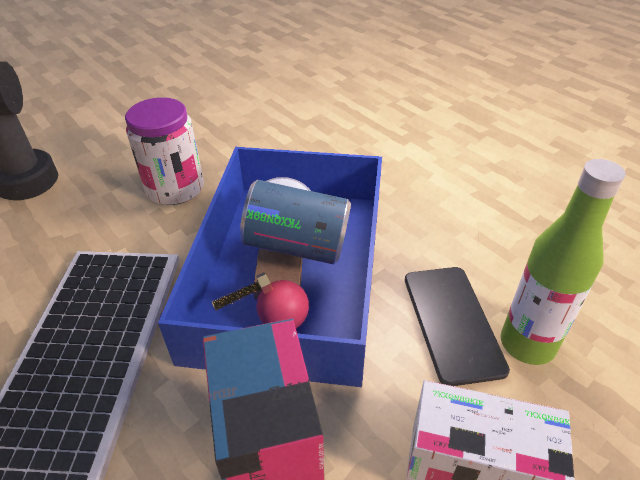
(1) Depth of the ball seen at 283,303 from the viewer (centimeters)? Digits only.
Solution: 55.2
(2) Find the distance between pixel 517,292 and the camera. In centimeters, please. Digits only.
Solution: 53.1
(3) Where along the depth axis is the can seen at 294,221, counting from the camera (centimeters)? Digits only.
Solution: 55.2
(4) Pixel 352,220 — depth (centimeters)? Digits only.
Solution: 72.0
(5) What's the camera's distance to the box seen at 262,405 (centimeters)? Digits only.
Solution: 34.1
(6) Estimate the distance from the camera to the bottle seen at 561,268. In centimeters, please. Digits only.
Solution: 46.3
